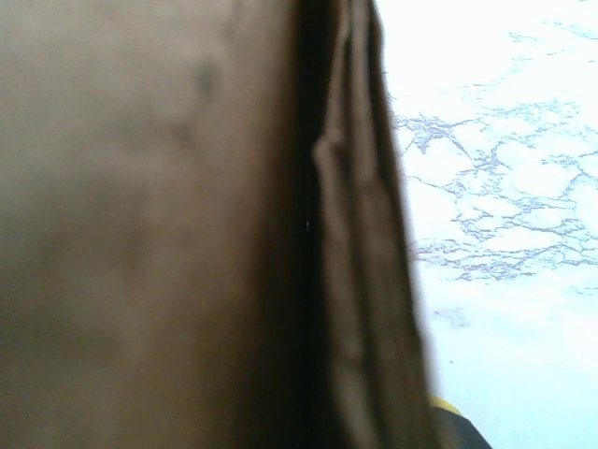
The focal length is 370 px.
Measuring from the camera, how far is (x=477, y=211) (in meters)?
0.201

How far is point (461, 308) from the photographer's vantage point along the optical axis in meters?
0.176

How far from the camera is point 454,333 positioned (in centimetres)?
17.1

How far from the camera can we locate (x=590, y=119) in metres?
0.233

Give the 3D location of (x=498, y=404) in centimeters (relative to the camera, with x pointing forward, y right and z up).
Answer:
(15.7, 8.6, -7.6)

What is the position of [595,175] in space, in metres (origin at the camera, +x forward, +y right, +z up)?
(0.212, 0.173, 0.030)

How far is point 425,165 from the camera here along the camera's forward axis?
0.711 ft

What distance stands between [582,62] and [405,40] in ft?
0.408

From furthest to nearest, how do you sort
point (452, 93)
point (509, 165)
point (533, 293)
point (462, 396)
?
point (452, 93) > point (509, 165) > point (533, 293) > point (462, 396)

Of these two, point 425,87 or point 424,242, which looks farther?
point 425,87

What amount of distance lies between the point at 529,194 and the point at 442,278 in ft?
0.253

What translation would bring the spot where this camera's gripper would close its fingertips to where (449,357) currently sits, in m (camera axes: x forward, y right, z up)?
(0.073, 0.068, -0.023)

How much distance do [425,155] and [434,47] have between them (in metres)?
0.102

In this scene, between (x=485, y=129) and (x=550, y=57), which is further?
(x=550, y=57)

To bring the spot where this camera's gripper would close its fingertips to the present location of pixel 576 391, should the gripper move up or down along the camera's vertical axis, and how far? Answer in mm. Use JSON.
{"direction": "down", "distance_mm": 35}

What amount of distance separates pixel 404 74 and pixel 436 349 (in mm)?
183

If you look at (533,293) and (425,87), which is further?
(425,87)

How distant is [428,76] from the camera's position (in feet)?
0.827

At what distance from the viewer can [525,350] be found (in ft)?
0.549

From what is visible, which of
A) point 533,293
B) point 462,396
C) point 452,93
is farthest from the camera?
point 452,93

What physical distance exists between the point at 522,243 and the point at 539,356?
0.189 feet

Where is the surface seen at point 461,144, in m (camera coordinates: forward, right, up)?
(0.224, 0.099, 0.051)

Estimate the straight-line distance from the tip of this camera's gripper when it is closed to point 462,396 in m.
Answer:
0.103

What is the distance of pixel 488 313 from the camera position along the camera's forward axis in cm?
17.5

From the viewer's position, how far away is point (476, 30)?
27.5 cm
